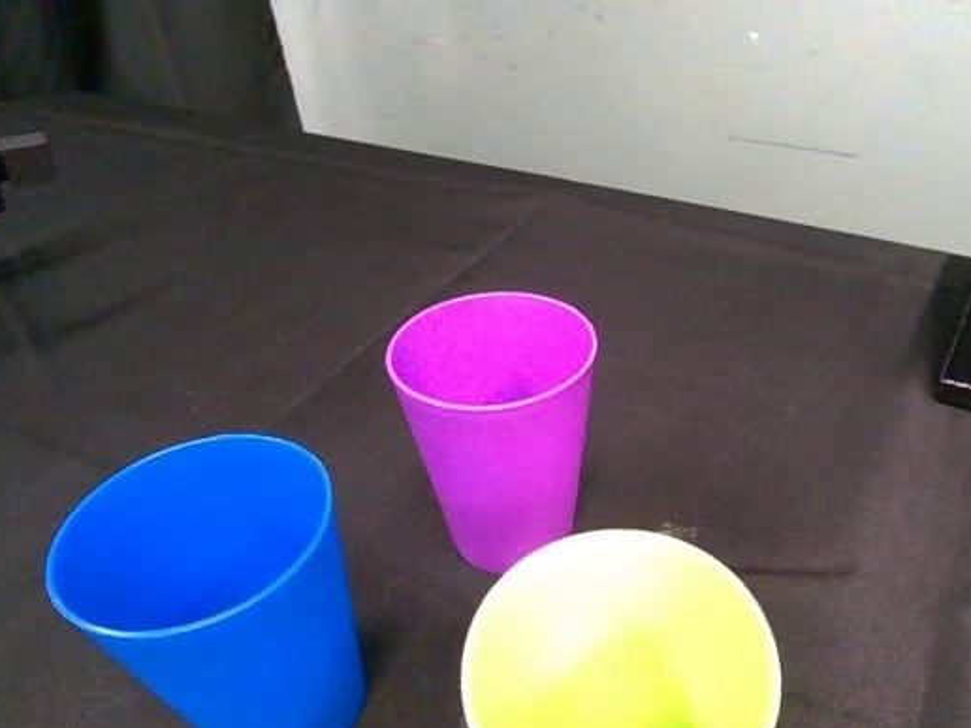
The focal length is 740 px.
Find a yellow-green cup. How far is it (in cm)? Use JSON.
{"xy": [623, 663], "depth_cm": 17.6}
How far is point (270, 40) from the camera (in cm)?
77.2
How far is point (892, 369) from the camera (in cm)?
34.7
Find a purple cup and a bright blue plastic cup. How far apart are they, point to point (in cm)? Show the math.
Purple cup: pixel (490, 371), depth ≈ 26.8 cm
Bright blue plastic cup: pixel (196, 565), depth ≈ 21.0 cm
Offset across the image ≈ 10.0 cm
Depth offset = 26.8 − 21.0 = 5.8 cm
Total distance = √(offset across the image² + depth offset²) = √(10.0² + 5.8²) = 11.6 cm
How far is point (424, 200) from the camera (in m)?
0.506
